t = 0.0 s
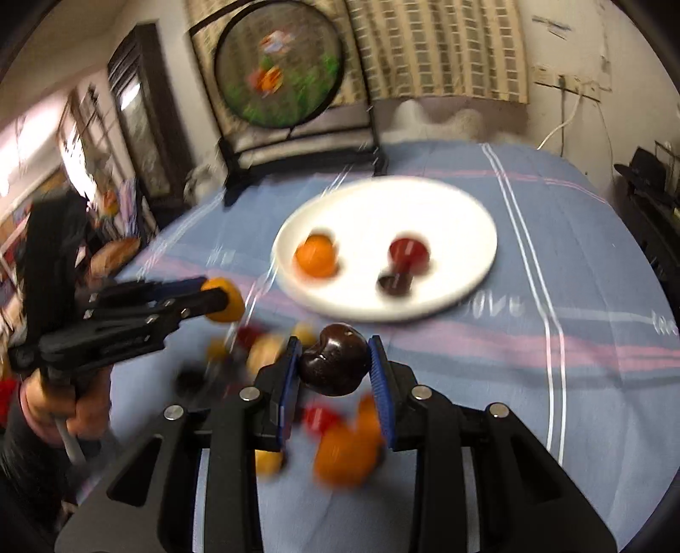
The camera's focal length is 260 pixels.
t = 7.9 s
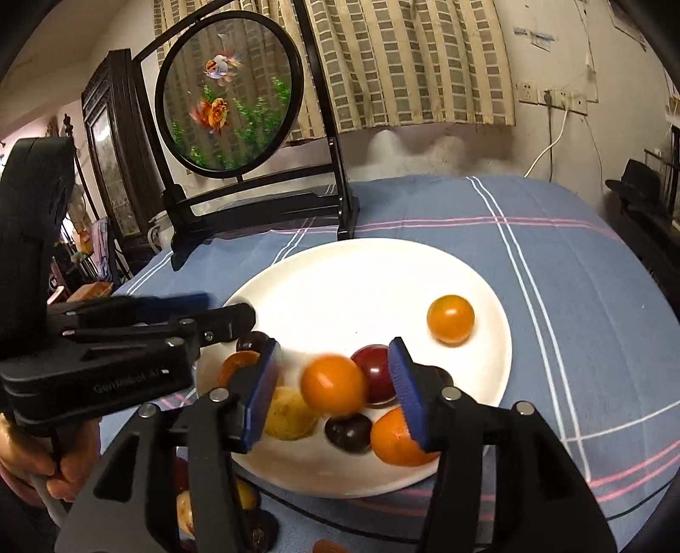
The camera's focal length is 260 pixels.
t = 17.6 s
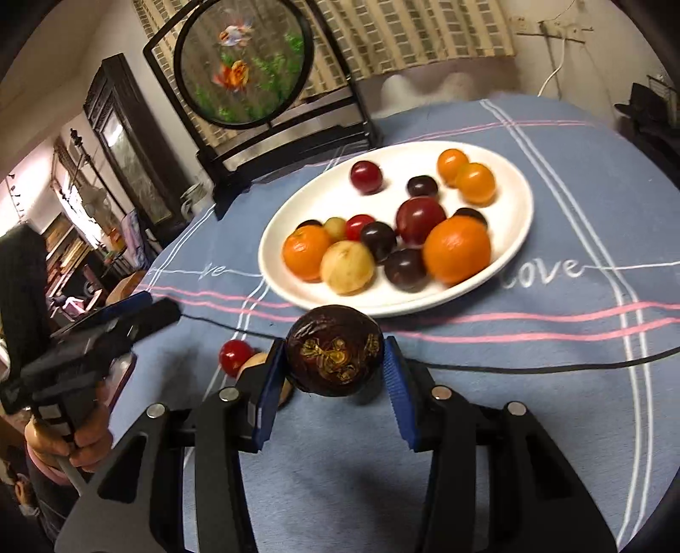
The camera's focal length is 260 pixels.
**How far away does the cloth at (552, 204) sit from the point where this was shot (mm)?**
About 165mm

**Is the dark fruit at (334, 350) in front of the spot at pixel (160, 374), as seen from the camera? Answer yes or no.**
Yes

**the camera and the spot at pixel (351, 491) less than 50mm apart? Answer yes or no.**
No

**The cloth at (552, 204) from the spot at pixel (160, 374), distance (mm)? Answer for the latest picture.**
About 433mm

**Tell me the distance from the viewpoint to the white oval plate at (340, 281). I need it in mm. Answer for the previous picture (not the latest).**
About 279mm

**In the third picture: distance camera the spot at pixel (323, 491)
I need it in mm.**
About 109mm

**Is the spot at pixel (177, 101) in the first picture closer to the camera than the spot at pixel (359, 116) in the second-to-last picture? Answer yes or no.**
No

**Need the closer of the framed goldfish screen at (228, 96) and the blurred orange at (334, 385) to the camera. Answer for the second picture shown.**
The blurred orange

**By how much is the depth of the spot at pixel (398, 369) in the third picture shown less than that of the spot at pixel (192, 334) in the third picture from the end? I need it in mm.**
175mm

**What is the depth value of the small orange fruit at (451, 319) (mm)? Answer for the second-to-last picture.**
About 178mm

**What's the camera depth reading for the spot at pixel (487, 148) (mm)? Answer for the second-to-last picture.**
About 767mm

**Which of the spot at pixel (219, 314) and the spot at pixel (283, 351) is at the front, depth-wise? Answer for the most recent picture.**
The spot at pixel (283, 351)

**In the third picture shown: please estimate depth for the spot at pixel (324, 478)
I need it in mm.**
About 115mm

